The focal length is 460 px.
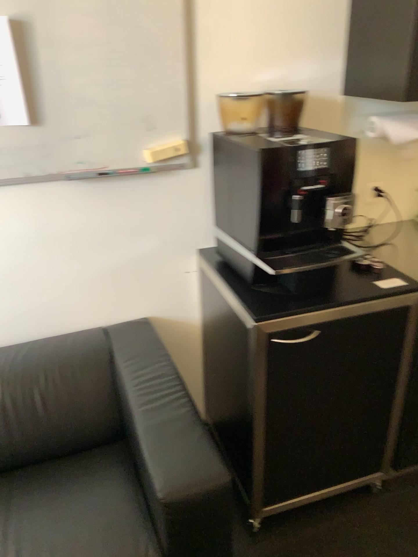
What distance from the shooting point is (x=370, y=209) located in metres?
2.02

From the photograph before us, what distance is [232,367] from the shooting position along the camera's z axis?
2088 millimetres

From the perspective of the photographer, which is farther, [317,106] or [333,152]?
[317,106]

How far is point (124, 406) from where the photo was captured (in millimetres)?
1488

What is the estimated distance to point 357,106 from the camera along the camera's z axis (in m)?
1.81

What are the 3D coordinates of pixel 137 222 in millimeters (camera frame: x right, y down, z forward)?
(-262, -187, 1705)

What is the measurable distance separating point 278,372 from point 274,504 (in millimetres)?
595

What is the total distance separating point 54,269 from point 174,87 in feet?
2.51

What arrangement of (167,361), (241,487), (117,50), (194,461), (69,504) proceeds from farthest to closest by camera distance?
1. (241,487)
2. (167,361)
3. (117,50)
4. (69,504)
5. (194,461)

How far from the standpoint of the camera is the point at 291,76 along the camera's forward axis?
167 cm

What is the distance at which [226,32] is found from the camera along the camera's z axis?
1539 mm

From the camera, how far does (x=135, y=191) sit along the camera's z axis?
166 cm

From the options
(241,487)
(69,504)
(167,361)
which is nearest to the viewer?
(69,504)

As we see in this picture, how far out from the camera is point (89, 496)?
1.36 m

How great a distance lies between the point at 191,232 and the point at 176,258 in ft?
0.39

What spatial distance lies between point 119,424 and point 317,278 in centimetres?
85

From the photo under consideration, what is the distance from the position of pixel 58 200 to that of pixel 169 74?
0.56 metres

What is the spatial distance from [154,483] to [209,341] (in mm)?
906

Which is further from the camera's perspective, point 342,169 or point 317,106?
point 317,106

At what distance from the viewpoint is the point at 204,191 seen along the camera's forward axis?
1.74m

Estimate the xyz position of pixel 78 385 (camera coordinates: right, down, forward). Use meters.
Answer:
(-0.45, 0.39, 1.58)

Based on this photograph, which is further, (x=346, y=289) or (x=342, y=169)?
(x=346, y=289)

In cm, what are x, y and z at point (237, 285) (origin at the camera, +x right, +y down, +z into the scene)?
(10, 4, 156)
